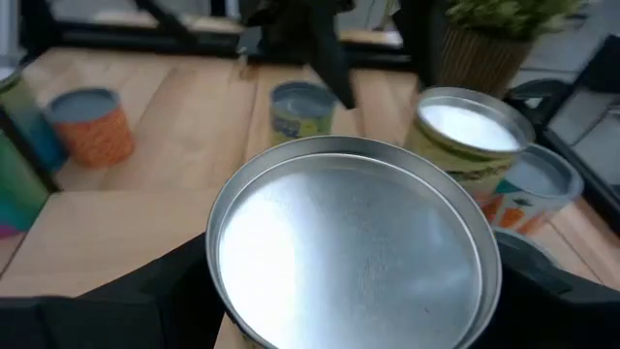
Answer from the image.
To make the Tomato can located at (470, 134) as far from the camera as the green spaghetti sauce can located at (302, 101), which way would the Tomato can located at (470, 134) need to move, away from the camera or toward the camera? Away from the camera.
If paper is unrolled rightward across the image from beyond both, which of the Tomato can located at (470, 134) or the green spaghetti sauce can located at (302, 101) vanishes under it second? The Tomato can.
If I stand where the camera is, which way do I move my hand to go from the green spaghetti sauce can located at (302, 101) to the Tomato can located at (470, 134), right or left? Right.
